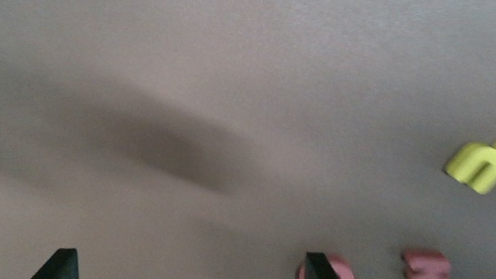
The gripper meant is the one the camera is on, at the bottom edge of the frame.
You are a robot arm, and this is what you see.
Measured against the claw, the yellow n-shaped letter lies right.
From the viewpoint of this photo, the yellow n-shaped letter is 0.213 m away.
